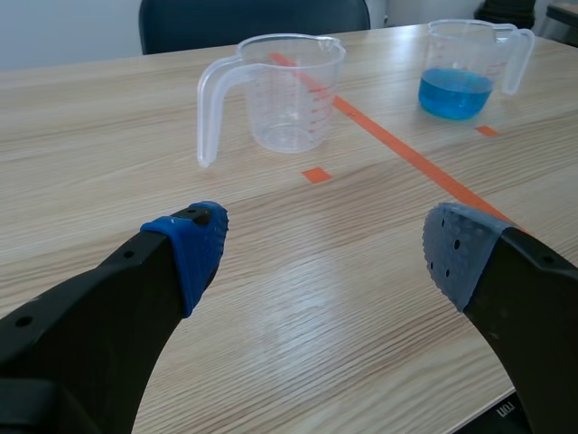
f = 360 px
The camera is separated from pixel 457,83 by 376mm.
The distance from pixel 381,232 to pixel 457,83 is 220mm.
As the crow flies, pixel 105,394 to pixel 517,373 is 98mm.
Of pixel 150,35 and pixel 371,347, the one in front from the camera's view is pixel 371,347.
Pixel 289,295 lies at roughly 223mm from the camera.
